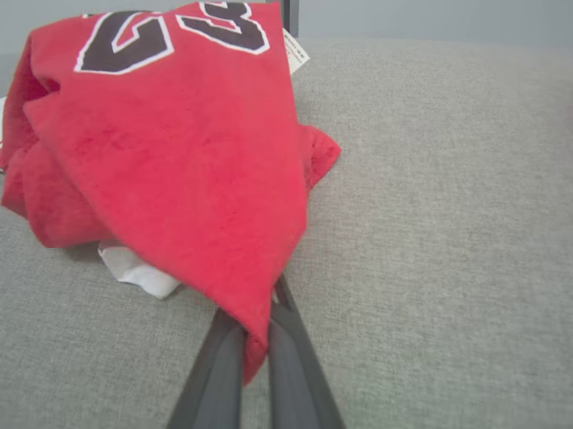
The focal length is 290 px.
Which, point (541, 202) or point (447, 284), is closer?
point (447, 284)

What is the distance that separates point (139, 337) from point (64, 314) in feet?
0.14

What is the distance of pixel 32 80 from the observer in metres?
0.14

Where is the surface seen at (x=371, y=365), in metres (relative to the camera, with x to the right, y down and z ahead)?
(0.034, 0.062, 0.119)

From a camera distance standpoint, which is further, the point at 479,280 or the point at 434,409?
the point at 479,280

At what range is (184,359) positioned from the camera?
11.9cm

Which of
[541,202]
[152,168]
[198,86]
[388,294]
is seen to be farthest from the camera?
[541,202]

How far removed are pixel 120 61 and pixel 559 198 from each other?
234 mm

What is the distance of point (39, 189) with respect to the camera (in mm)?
114

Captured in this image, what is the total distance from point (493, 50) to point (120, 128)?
364 mm

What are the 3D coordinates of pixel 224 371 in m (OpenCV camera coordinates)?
(-0.013, 0.033, 0.058)

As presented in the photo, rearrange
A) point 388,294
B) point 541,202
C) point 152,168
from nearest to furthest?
1. point 152,168
2. point 388,294
3. point 541,202

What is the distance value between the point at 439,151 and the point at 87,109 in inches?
7.56

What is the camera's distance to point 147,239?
85 millimetres

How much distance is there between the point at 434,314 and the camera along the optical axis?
132 millimetres

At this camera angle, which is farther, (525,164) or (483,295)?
(525,164)

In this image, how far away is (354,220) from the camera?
0.528 ft

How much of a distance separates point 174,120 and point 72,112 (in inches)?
1.53

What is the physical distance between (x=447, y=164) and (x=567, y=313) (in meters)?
0.10

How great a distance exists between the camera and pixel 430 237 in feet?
0.51

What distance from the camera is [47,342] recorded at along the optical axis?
0.401ft

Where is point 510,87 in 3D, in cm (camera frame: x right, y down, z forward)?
(17.7, -10.0, 25.8)

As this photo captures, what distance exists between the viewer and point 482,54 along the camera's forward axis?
313mm
